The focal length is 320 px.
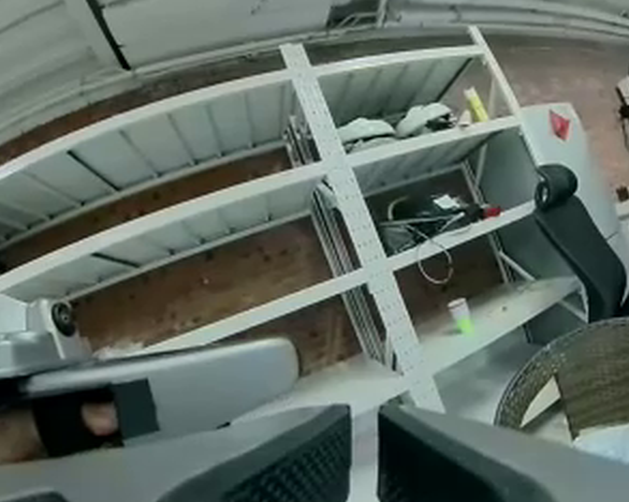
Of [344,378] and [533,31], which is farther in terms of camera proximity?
[533,31]

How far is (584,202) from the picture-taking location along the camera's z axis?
134.2 centimetres

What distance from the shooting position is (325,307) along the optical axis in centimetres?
174.5

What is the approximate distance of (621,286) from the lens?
103.4 cm

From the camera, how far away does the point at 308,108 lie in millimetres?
1188

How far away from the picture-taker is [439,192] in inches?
73.06

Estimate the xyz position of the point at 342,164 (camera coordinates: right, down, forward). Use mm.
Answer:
(100, -323, 1172)

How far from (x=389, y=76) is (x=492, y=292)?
1.317 m

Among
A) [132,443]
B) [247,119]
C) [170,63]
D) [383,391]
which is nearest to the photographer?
[132,443]

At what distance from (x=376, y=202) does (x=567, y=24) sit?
276.0 centimetres

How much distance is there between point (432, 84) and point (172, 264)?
5.650ft

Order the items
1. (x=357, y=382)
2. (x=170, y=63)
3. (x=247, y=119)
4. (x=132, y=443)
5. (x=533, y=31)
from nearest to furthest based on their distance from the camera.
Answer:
1. (x=132, y=443)
2. (x=357, y=382)
3. (x=247, y=119)
4. (x=170, y=63)
5. (x=533, y=31)

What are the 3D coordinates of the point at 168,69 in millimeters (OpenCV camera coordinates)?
(-870, -1039, 1693)

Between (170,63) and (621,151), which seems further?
(621,151)

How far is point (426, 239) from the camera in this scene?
124.1 cm

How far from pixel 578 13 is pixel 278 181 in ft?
10.727

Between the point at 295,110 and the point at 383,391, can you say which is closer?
the point at 383,391

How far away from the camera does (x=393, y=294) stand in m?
1.122

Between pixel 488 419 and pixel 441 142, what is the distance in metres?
1.230

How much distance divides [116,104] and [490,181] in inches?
91.47

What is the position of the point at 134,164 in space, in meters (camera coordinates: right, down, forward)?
(-0.860, -0.405, 1.440)

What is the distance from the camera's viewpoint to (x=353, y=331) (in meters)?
1.744

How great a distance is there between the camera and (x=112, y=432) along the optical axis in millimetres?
100
